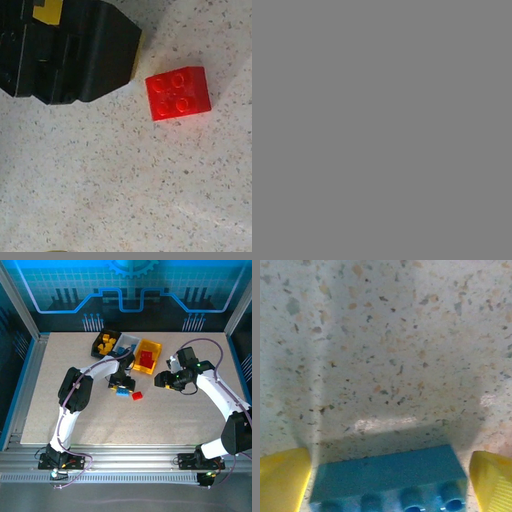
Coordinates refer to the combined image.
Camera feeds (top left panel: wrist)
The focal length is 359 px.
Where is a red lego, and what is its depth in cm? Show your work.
Location: (177, 92)
Edges: (148, 98), (208, 87)
Size in the image = √((208 - 148)² + (98 - 87)²) = 61 px
Actual size ≈ 4.2 cm
Distance = focal length × actual size / size in the image = 359 × 4.2 / 61 = 24.7 cm
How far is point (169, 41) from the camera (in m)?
0.260
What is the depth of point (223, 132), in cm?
24.8
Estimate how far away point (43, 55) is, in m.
0.199
